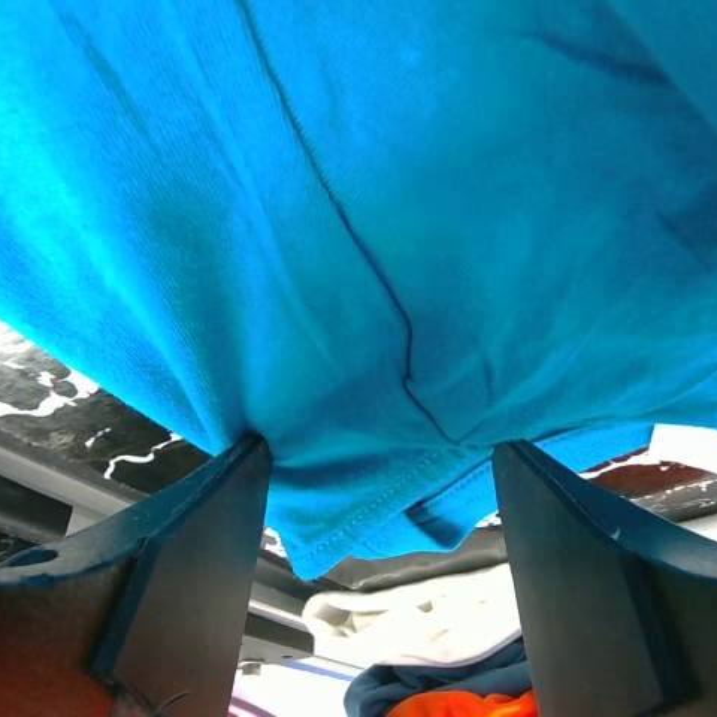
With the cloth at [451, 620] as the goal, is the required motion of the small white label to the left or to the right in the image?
left
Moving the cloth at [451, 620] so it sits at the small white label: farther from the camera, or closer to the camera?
closer
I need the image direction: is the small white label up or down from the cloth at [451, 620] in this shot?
up
